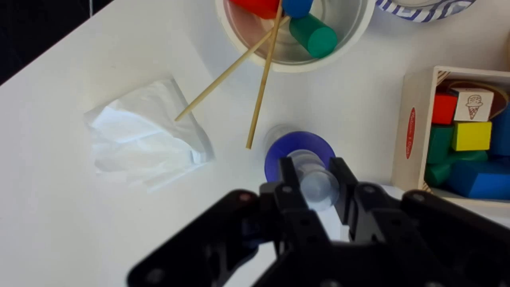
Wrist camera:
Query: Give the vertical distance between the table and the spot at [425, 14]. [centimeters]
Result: 3.7 cm
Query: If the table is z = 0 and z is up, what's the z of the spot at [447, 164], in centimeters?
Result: 3.5 cm
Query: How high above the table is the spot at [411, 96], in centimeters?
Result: 2.4 cm
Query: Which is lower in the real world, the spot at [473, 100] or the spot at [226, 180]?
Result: the spot at [226, 180]
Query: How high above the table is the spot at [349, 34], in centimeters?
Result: 5.0 cm
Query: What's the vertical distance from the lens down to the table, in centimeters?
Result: 36.5 cm
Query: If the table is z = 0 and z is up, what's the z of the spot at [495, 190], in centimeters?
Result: 6.5 cm
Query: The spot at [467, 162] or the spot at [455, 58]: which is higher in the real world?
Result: the spot at [467, 162]
